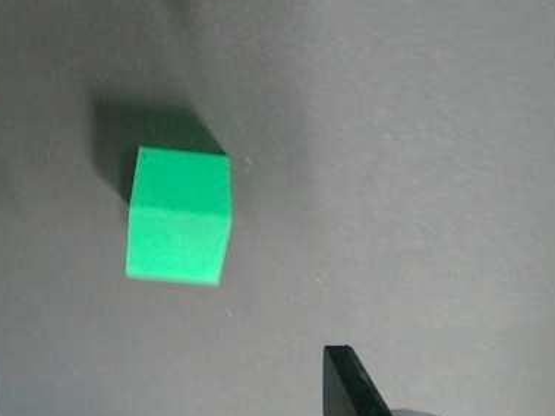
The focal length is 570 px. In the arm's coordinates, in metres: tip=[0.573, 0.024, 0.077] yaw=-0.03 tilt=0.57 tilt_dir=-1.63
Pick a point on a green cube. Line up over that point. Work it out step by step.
Green cube: pixel (177, 214)
Where the gripper would land: (166, 262)
Gap right in the image ≈ 0.005 m
Gap up in the image ≈ 0.022 m
Image right, in the arm's axes = (cos(yaw), sin(yaw)) = (cos(-0.03), sin(-0.03)) = (1.000, -0.030)
Image up, in the arm's axes = (-sin(yaw), cos(yaw)) = (0.030, 1.000)
Move = gap right × image right + gap up × image up = 0.005 × (1.000, -0.030) + 0.022 × (0.030, 1.000) = (0.006, 0.022) m
Goal = tip + move = (0.573, 0.024) + (0.006, 0.022) = (0.579, 0.046) m
Distance to move = √(0.006² + 0.022²) = 0.023 m
Lined up before moving (within 0.02 m)? 0.023 ≥ 0.02, so no
